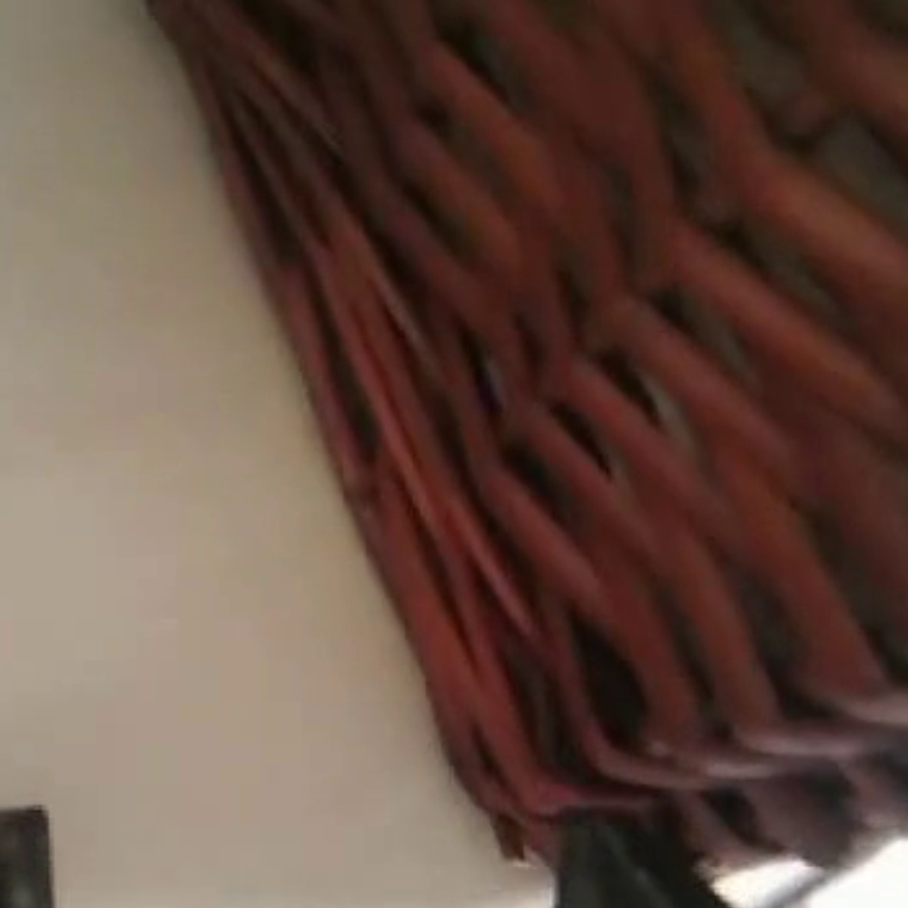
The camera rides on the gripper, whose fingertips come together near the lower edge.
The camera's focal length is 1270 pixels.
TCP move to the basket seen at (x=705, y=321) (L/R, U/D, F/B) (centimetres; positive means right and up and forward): (3.8, 5.0, 2.2)
